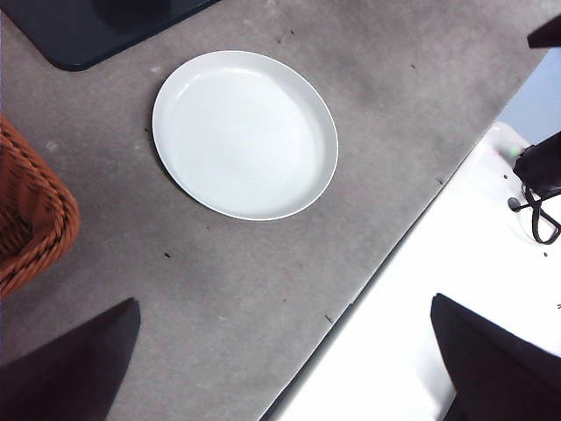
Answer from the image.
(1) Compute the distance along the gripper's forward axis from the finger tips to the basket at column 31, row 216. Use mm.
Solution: around 178 millimetres
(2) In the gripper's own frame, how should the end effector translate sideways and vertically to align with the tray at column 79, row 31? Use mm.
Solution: left 200 millimetres and up 98 millimetres
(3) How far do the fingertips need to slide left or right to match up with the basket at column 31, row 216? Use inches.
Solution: left 7.7 inches
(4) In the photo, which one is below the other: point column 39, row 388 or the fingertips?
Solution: point column 39, row 388
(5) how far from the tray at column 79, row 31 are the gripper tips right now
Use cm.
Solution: around 38.5 centimetres
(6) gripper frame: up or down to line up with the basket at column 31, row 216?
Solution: down
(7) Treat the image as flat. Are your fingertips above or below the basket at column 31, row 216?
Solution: below
